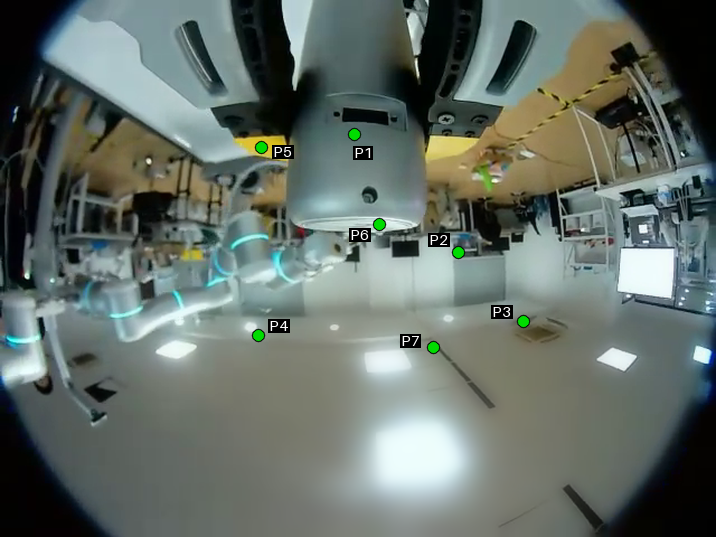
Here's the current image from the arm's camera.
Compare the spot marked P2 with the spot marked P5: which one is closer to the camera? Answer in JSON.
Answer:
{"answer": "spot marked P5"}
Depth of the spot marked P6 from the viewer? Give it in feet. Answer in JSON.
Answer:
{"answer_ft": 0.3}
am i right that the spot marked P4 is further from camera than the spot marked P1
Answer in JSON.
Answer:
{"answer": true}
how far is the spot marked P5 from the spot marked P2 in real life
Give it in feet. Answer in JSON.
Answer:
{"answer_ft": 17.3}
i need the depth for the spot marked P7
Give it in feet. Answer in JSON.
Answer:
{"answer_ft": 11.3}
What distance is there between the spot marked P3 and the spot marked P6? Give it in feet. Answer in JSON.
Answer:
{"answer_ft": 16.6}
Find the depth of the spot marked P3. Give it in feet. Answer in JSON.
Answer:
{"answer_ft": 12.1}
